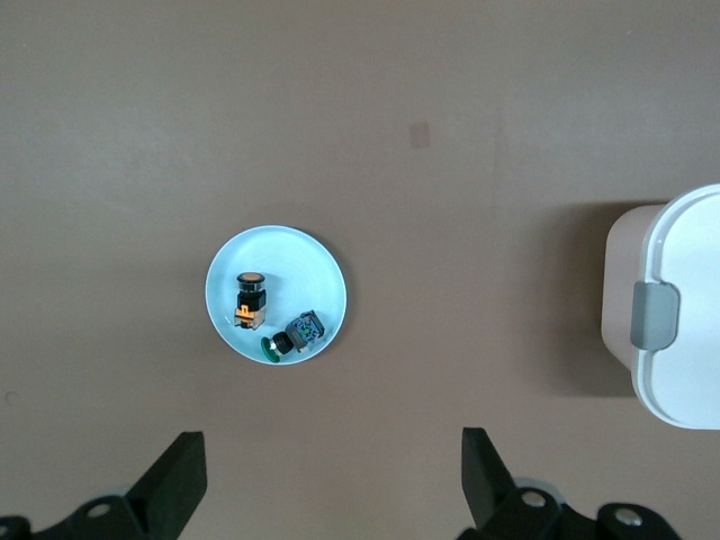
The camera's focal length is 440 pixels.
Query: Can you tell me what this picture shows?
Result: Seen from above, a light blue round dish holding two small push-button-like parts sits on a plain greyish-brown surface, with a white lidded container at the right and black gripper fingers at the bottom.
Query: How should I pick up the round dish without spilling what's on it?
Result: Grip the rim and keep it level
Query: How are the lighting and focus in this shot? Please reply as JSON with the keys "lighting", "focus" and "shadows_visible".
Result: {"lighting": "soft and fairly even", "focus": "mostly sharp", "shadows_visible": true}
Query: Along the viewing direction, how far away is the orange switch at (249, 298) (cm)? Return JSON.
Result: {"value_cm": 54.7}
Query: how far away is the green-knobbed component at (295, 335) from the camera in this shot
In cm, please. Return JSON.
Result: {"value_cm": 55.8}
